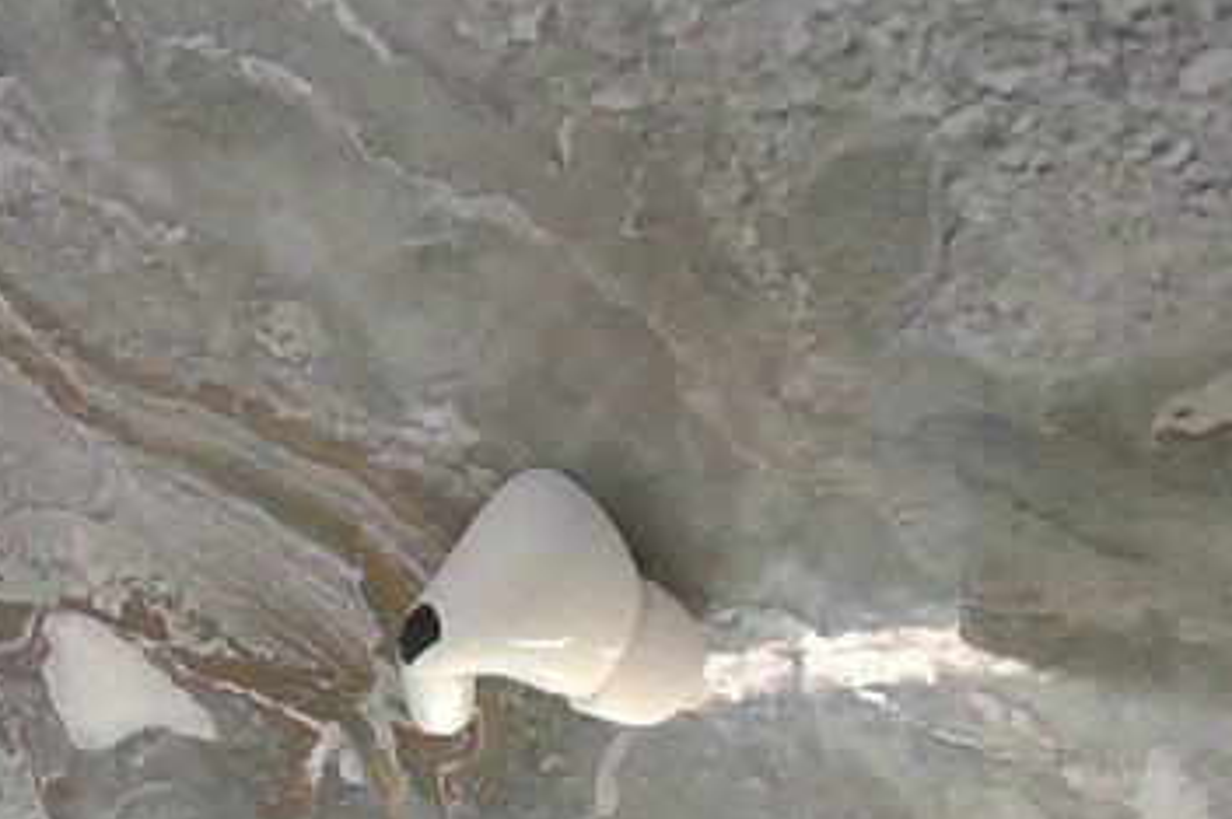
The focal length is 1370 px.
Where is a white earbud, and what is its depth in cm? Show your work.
Pixel: (540, 603)
Endpoints: (419, 605), (663, 593)
Apparent span = √((663 − 419)² + (605 − 593)²) = 244 px
Actual span ≈ 2.0 cm
Depth = focal length × actual span / apparent span = 1370 × 2.0 / 244 = 11.2 cm
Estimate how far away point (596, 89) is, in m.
0.097
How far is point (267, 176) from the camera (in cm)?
11.1
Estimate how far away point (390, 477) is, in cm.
12.0
